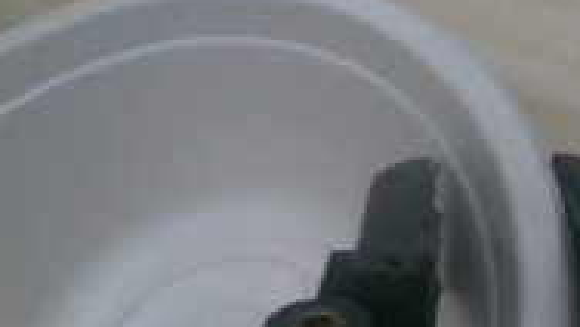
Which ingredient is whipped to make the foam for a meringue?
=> Egg whites
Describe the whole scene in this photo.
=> A pale grey, round container with a smooth inside fills most of the view, resting on a light wood-like surface. Dark gripper parts reach in from the lower right, one of them inside the container and another just outside its rim. The picture is somewhat blurry.
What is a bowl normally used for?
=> A bowl is normally used for holding or serving food.
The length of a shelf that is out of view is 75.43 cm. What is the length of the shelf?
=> The shelf is 75.43 cm long.
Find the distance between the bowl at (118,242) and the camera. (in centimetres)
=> 14.9
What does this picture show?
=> It shows a close view into a light grey bowl, with dark gripper fingers on either side of its rim.
